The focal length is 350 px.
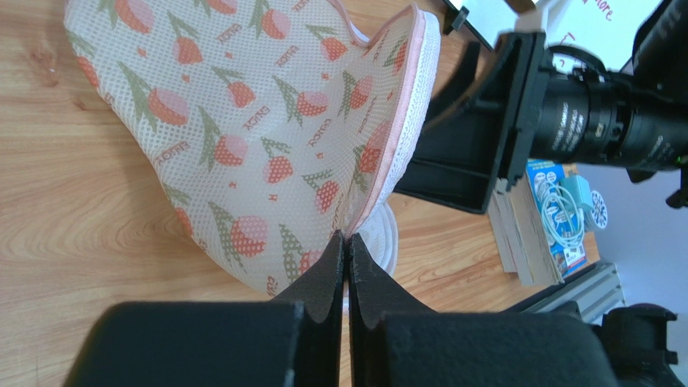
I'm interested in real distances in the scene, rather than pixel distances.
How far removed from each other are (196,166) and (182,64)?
0.084 m

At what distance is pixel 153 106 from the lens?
0.236m

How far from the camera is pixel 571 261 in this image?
0.473m

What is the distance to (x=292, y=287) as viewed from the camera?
3.52 inches

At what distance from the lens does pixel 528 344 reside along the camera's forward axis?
3.1cm

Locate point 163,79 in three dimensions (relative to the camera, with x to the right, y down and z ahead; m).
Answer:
(-0.131, -0.083, 0.245)

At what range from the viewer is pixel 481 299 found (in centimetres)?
43.6

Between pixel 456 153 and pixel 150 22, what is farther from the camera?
pixel 150 22

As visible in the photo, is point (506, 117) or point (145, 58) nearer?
point (506, 117)

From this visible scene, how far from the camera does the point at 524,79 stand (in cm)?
18.3

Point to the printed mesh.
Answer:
(242, 137)

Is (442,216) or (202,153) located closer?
(202,153)

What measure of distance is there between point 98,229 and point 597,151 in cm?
33.0

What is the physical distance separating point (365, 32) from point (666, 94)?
0.299 metres

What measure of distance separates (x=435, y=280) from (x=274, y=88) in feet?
0.879

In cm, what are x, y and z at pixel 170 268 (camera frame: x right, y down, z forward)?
(-12.8, 5.1, 24.7)

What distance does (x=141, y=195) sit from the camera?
0.246 metres

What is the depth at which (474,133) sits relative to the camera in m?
0.205
